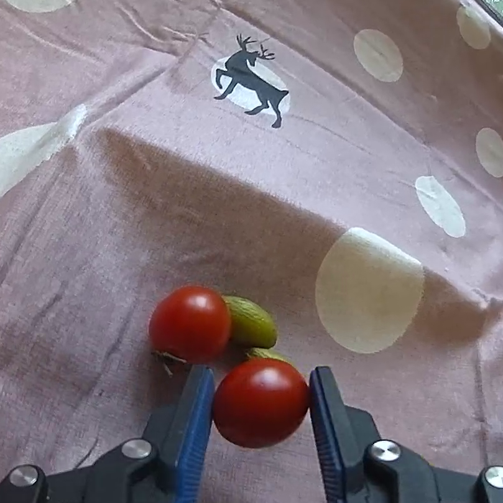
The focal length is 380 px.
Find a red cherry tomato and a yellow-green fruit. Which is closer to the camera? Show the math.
Red cherry tomato: at (263, 398), depth ≈ 11.1 cm
Yellow-green fruit: at (252, 328), depth ≈ 15.6 cm
Compare the depths: 11.1 < 15.6
Closer to the camera: red cherry tomato
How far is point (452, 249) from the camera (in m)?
0.293
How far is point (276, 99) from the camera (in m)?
0.270
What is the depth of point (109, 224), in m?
0.145
